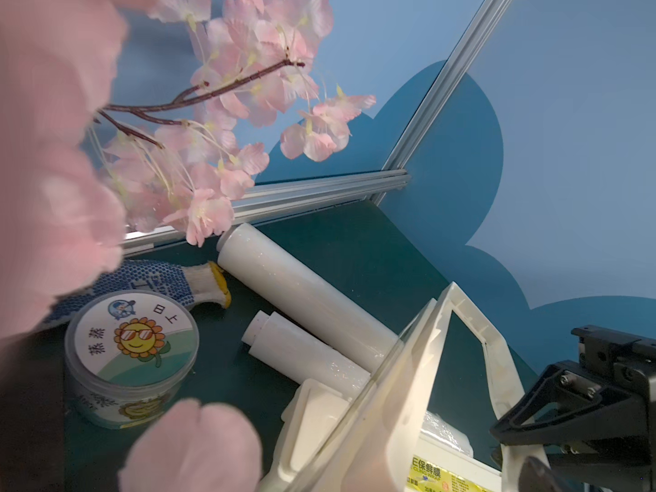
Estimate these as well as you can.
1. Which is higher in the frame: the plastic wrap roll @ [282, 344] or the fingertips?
the plastic wrap roll @ [282, 344]
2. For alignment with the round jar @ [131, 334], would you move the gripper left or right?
left
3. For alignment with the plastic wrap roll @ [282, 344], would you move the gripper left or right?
left
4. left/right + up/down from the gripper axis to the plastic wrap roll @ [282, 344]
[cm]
8.7 centimeters left / 10.8 centimeters down
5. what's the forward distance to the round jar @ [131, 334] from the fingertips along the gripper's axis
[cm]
12.5 centimeters
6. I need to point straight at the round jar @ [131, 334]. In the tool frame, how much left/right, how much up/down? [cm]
17.1 centimeters left / 3.9 centimeters down
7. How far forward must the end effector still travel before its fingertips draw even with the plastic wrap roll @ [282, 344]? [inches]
8.2 inches
